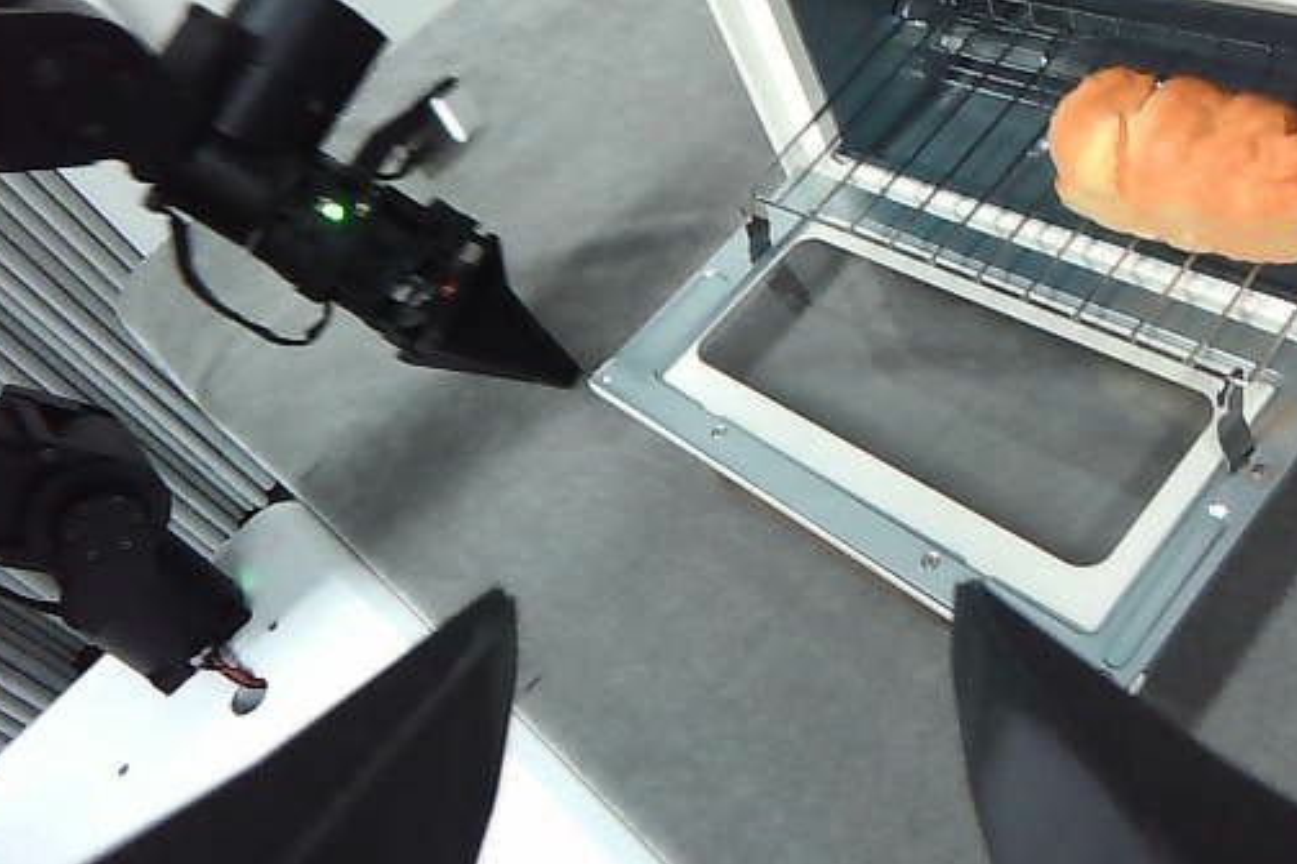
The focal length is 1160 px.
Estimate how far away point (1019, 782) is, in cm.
9.9
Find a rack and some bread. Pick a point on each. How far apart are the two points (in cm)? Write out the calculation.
Rack: at (921, 156), depth ≈ 59.1 cm
Bread: at (1189, 166), depth ≈ 41.6 cm
Difference in the image plane ≈ 7.3 cm
Depth difference = 59.1 - 41.6 = 17.5 cm
Straight-line distance = √(difference in the image plane² + depth difference²) = √(7.3² + 17.5²) = 19.0 cm
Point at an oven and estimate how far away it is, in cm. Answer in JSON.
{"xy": [973, 380], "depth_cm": 54.0}
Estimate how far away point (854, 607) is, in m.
0.485
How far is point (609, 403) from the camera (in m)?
0.614
